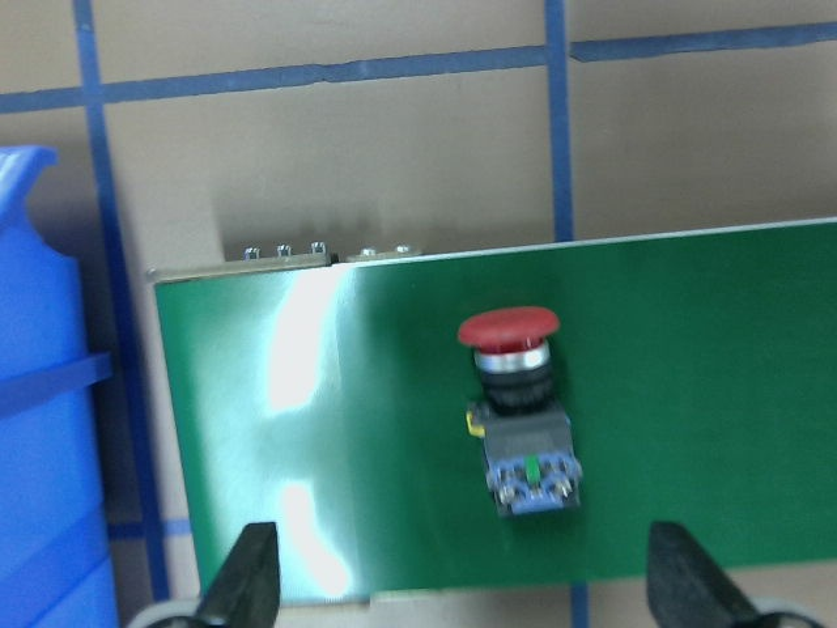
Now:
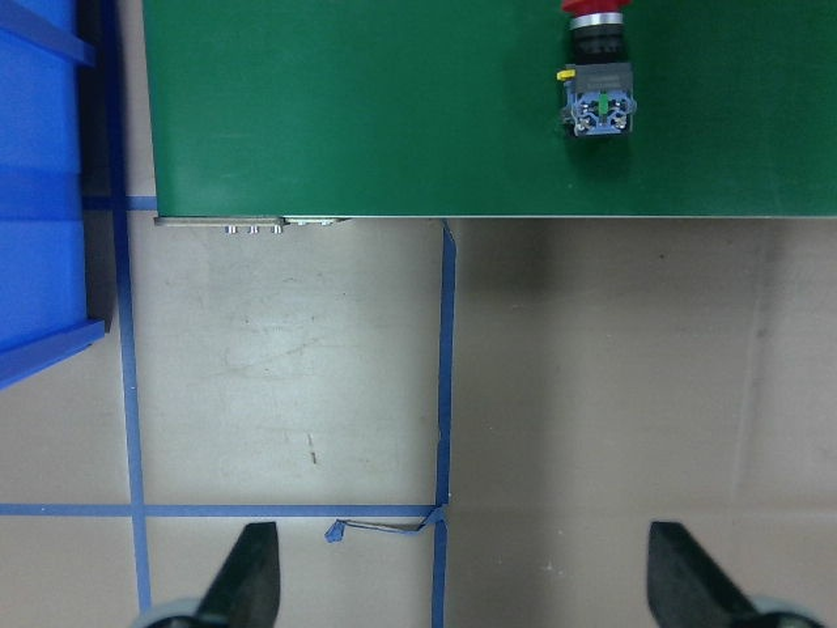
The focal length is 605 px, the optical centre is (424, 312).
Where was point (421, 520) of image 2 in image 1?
out of view
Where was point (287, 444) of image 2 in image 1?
out of view
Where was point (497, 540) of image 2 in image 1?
out of view
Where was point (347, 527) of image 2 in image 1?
out of view
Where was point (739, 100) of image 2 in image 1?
out of view
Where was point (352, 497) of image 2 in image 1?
out of view
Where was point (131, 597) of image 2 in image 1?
out of view
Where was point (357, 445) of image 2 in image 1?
out of view
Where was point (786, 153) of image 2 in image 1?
out of view
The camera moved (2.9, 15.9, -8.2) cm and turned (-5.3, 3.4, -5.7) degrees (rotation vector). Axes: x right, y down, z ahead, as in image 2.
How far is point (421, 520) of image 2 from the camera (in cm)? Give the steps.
Same point in image 1: out of view, so can't triangulate
Estimated depth ≈ 49.6 cm
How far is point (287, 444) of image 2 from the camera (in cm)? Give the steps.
Same point in image 1: out of view, so can't triangulate
Estimated depth ≈ 48.2 cm
